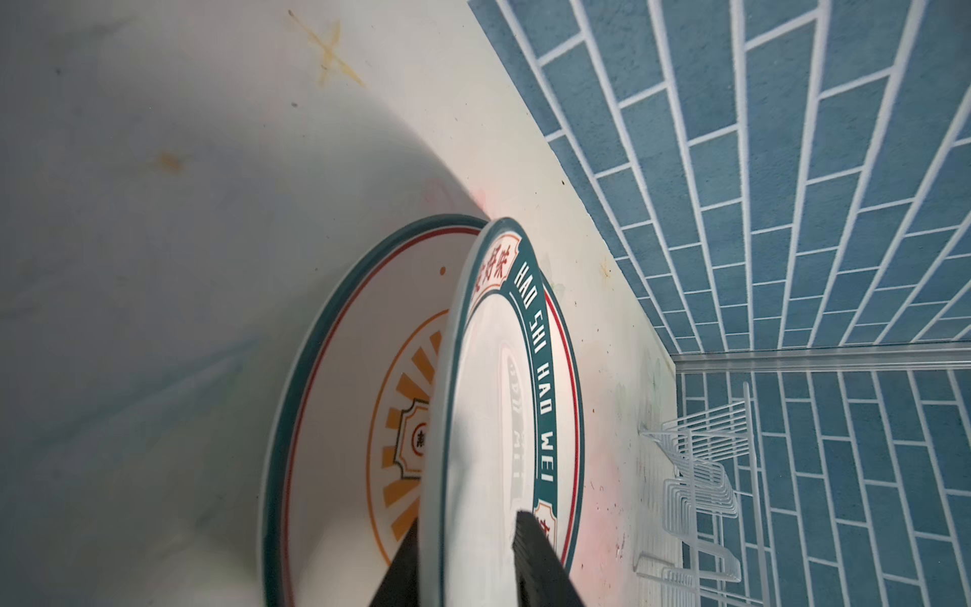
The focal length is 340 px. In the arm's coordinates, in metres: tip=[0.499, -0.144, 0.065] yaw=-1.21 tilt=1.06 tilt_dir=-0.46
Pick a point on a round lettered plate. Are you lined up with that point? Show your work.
Round lettered plate: pixel (503, 456)
Going straight down, the gripper lands at: (361, 499)
Offset right in the image ~ 0.064 m
Offset up in the image ~ 0.007 m
Image right, in the arm's axes = (cos(yaw), sin(yaw)) = (cos(-1.21), sin(-1.21)) = (0.353, -0.936)
Image up, in the arm's axes = (-sin(yaw), cos(yaw)) = (0.936, 0.353)
Move = offset right * image right + offset up * image up = 0.064 * (0.353, -0.936) + 0.007 * (0.936, 0.353) = (0.029, -0.057) m
Goal = tip + move = (0.499, -0.144) + (0.029, -0.057) = (0.528, -0.201) m
Distance to move = sqrt(0.029**2 + (-0.057)**2) = 0.064 m
Lined up (within 0.02 m)? 0.064 >= 0.02, so no
